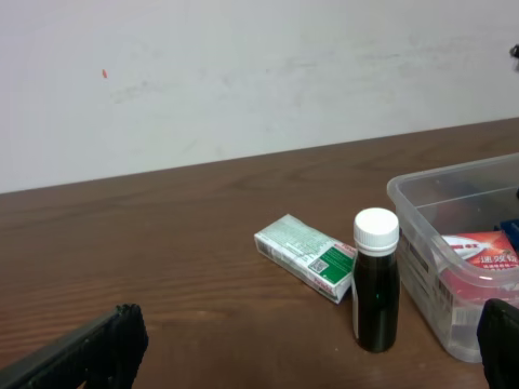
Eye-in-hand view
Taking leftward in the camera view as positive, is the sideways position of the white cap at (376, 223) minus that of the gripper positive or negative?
Negative
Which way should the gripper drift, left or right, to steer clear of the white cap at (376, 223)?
Left
